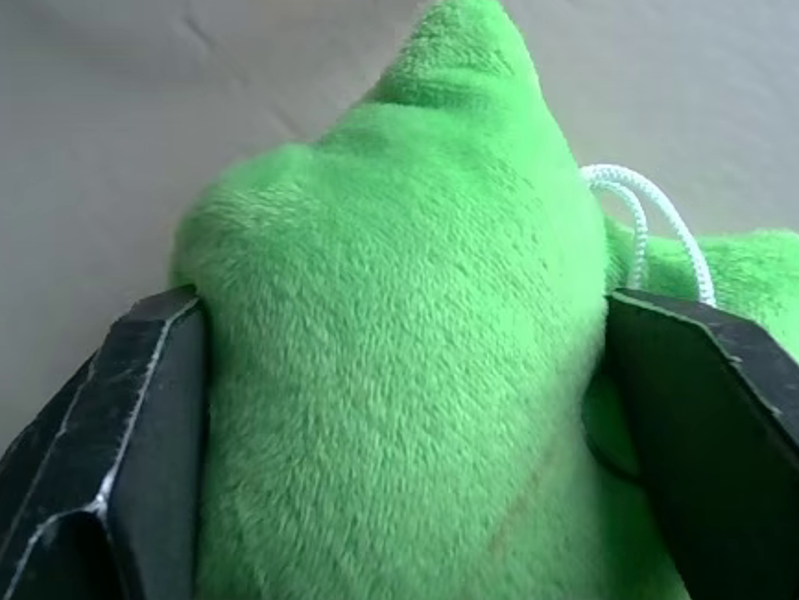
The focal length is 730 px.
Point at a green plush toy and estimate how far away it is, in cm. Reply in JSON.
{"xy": [405, 274], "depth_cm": 8.0}
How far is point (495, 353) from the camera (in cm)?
7.9
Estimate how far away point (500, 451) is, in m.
0.077
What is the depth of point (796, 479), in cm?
6.2
